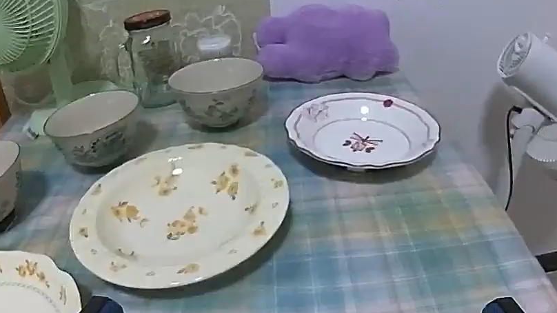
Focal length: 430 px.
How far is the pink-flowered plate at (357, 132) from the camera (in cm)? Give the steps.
Physical span ≈ 17.2 cm
Edge pixels: (287, 131), (439, 131)
Span in pixels = 439 - 287 = 152 px
Distance = focal length · physical span / span in pixels = 430 · 17.2 / 152 = 48.7 cm
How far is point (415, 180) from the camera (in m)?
0.438
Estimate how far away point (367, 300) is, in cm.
31.3
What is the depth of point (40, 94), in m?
0.714
